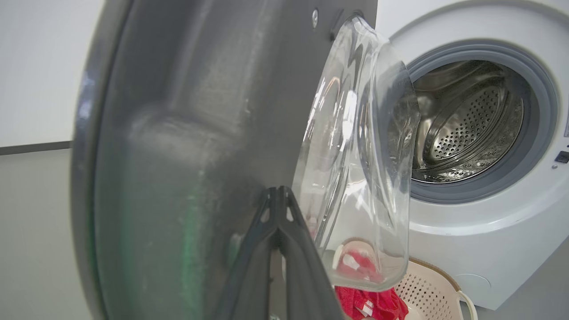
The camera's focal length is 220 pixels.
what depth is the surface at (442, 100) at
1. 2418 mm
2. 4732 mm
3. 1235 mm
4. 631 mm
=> 4
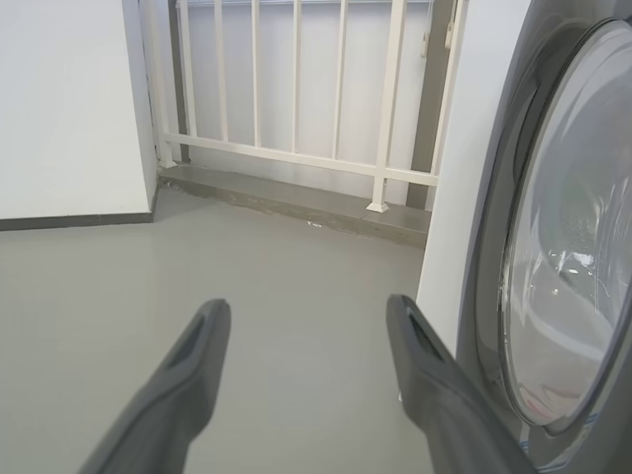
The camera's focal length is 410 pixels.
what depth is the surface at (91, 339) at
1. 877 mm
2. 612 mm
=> 1
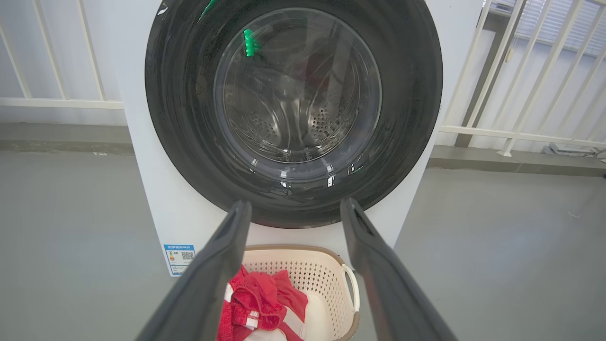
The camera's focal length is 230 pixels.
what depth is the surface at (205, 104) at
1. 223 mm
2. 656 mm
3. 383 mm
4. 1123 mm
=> 3
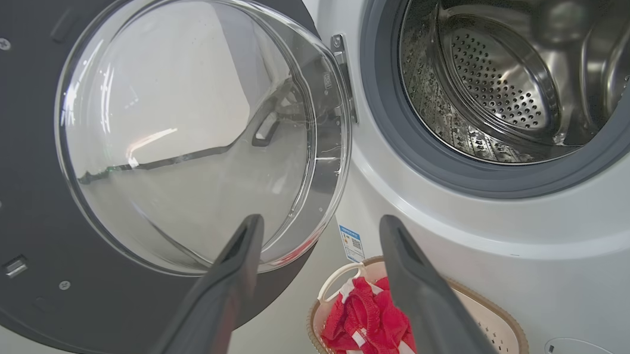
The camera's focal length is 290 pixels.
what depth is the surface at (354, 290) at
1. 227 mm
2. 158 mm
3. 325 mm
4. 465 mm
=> 4
